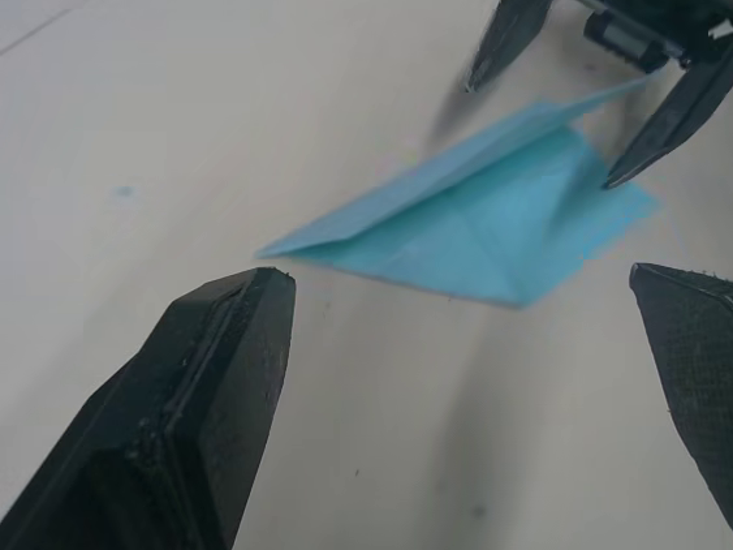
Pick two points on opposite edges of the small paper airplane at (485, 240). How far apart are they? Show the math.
Actual size ≈ 7.1 cm
Endpoints: (440, 155), (521, 307)
Size in pixels = √((521 - 440)² + (307 - 155)²) = 172 px
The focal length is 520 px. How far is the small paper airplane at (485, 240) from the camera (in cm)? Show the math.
Depth = focal length · actual size / size in pixels = 520 · 7.1 / 172 = 21.5 cm
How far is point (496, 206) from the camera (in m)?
0.210
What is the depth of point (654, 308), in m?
0.094
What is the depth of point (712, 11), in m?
0.181
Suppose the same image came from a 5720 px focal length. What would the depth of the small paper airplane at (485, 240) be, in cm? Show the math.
Depth = focal length · actual size / size in pixels = 5720 · 7.1 / 172 = 236.1 cm
